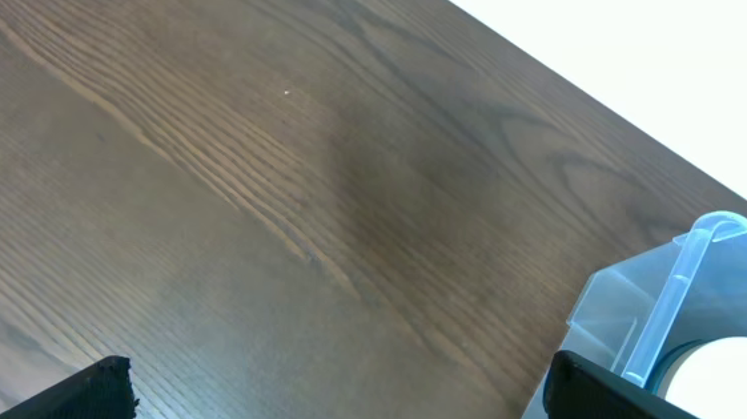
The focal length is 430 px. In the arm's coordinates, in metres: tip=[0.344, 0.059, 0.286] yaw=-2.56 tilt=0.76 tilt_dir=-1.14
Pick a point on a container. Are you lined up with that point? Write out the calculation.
Container: pixel (669, 298)
Going straight down, the gripper lands at: (277, 359)
Gap right in the picture: about 0.256 m
Gap up in the picture: about 0.044 m
Picture right, in the arm's axes = (cos(yaw), sin(yaw)) = (cos(-2.56), sin(-2.56)) = (-0.836, -0.549)
Picture up, in the arm's axes = (-sin(yaw), cos(yaw)) = (0.549, -0.836)
Move = gap right * picture right + gap up * picture up = 0.256 * (-0.836, -0.549) + 0.044 * (0.549, -0.836) = (-0.190, -0.177) m
Target = tip + move = (0.344, 0.059) + (-0.190, -0.177) = (0.154, -0.118) m
Length of the move = sqrt((-0.190)^2 + (-0.177)^2) = 0.260 m
Lined up (within 0.02 m)? 0.260 >= 0.02, so no
